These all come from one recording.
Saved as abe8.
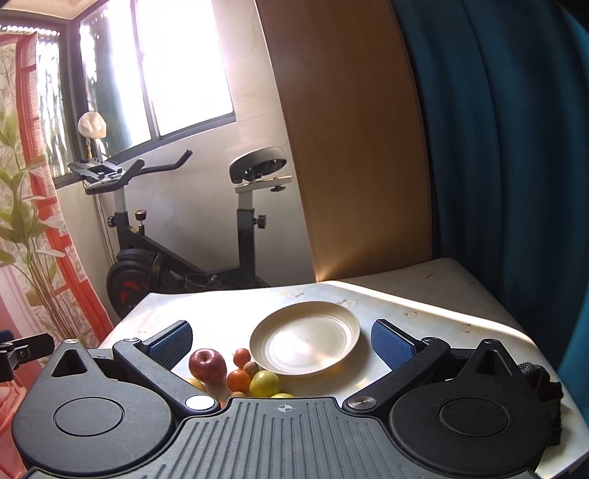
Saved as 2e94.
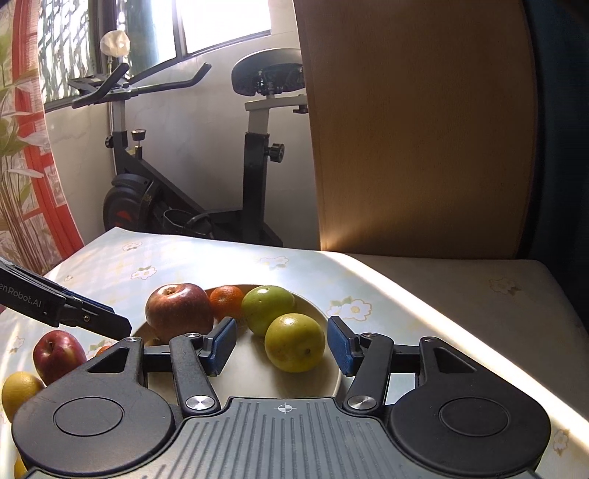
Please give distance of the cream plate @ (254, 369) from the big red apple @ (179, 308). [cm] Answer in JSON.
{"answer_cm": 8.0}
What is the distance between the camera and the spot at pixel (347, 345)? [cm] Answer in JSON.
{"answer_cm": 10.0}
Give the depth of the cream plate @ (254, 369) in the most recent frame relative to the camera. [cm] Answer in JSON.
{"answer_cm": 21.5}
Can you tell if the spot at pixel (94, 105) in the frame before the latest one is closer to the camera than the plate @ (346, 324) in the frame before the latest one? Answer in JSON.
{"answer": false}
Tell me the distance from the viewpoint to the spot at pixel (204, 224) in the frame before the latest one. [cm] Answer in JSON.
{"answer_cm": 133.4}
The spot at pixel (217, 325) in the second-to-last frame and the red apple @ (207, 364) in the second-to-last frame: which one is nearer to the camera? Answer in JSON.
{"answer": "red apple @ (207, 364) in the second-to-last frame"}
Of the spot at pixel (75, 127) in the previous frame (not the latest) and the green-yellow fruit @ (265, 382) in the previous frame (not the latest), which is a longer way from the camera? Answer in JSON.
{"answer": "spot at pixel (75, 127) in the previous frame (not the latest)"}
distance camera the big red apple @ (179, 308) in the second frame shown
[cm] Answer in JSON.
{"answer_cm": 21.5}
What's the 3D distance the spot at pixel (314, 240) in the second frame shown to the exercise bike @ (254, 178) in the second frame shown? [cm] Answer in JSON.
{"answer_cm": 43.1}
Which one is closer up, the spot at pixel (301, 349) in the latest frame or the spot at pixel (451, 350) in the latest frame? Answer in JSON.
{"answer": "spot at pixel (451, 350) in the latest frame"}
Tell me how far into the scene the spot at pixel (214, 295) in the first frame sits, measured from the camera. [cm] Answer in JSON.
{"answer_cm": 72.3}
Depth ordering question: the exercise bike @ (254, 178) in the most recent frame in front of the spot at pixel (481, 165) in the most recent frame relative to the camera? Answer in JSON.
{"answer": false}
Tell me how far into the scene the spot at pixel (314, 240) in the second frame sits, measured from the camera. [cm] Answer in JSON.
{"answer_cm": 109.3}
